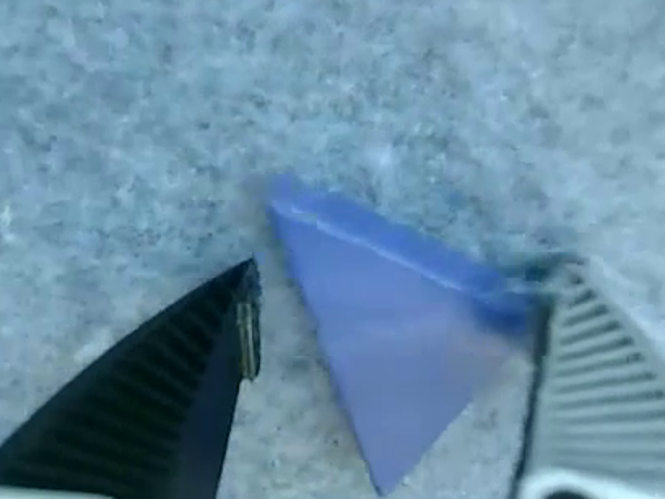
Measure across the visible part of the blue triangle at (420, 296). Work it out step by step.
True span ≈ 3.0 cm
Edge pixels: (317, 339), (497, 266)
Span in pixels = sqrt((497 - 317)^2 + (339 - 266)^2) = 194 px
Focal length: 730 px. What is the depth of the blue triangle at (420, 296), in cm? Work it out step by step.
Depth = focal length * true span / span in pixels = 730 * 3.0 / 194 = 11.3 cm
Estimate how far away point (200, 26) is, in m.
0.10
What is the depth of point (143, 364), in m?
0.10
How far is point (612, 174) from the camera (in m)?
0.10
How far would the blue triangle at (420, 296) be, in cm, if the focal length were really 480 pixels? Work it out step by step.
Depth = focal length * true span / span in pixels = 480 * 3.0 / 194 = 7.4 cm
